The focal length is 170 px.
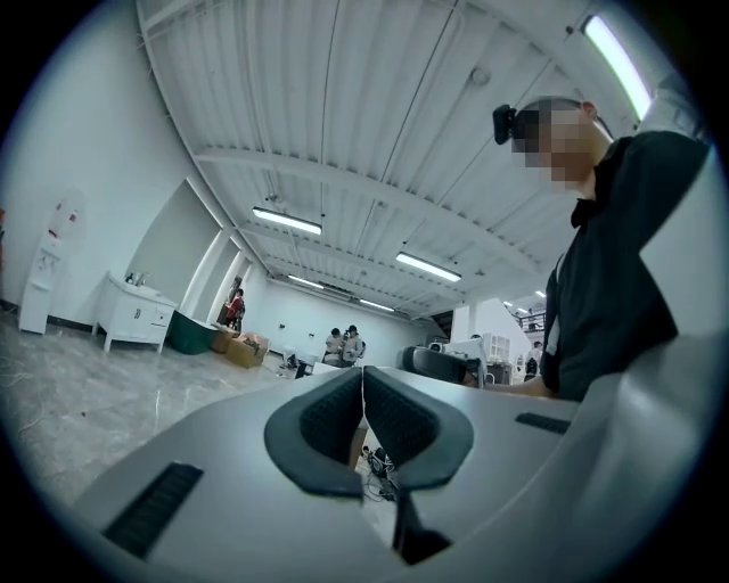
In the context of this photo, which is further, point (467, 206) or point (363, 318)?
point (363, 318)

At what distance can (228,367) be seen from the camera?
2490 mm

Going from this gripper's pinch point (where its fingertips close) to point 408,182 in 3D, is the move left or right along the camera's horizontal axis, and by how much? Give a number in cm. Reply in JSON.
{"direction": "right", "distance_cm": 50.3}

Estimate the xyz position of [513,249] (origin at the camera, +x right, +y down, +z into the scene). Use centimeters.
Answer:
(219.8, -51.3, 202.5)

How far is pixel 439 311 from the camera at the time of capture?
4328 millimetres

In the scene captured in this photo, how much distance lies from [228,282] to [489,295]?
6.053 meters

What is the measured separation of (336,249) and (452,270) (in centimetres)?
241.1

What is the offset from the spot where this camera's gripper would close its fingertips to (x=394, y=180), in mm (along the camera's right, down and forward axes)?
(350, -1239, 1649)

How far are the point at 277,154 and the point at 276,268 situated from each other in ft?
11.369

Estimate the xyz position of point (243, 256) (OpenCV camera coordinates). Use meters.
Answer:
(-3.232, -0.759, 4.070)

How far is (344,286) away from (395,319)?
171.8cm

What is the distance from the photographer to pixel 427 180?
163.9 cm

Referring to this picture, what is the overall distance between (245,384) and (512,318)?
679.6cm

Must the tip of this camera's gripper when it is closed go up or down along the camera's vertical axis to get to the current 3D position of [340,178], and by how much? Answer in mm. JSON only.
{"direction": "up", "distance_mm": 1248}

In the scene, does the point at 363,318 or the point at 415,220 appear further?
the point at 363,318

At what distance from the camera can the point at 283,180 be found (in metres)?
2.098

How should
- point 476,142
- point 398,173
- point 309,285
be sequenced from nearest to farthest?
point 476,142 → point 398,173 → point 309,285

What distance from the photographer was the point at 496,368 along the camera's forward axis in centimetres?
258.5

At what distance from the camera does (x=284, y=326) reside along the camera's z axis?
14.394 feet

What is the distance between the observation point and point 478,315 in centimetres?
355.6

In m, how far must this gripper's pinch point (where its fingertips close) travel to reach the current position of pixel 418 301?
4.763

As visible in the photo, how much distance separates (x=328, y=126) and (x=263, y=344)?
161.12 inches

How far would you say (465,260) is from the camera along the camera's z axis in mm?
2728

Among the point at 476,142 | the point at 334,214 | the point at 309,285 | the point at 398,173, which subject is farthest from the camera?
the point at 309,285

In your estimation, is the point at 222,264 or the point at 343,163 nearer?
the point at 343,163

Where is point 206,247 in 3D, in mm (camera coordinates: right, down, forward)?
(-3231, -771, 2793)

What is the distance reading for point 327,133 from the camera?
1390 mm
